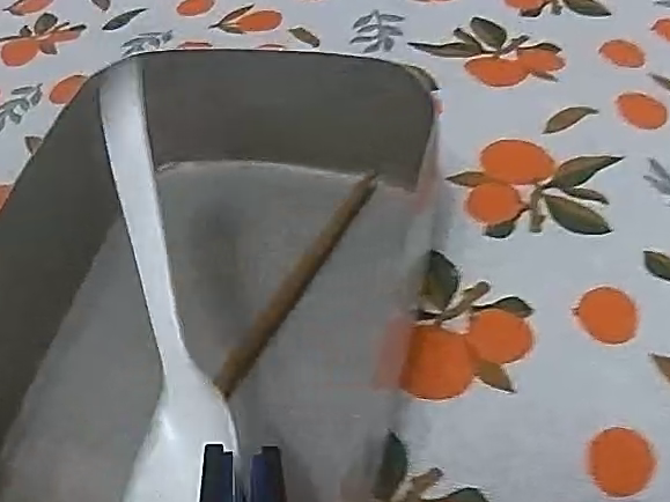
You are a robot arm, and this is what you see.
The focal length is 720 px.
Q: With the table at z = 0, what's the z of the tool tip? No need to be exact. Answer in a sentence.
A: The drop is 7 centimetres.
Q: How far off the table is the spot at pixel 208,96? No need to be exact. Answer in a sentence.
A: It's 4 centimetres up.
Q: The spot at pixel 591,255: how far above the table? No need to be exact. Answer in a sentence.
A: Its height is 0 centimetres.
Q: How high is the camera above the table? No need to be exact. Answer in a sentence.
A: It's 19 centimetres up.
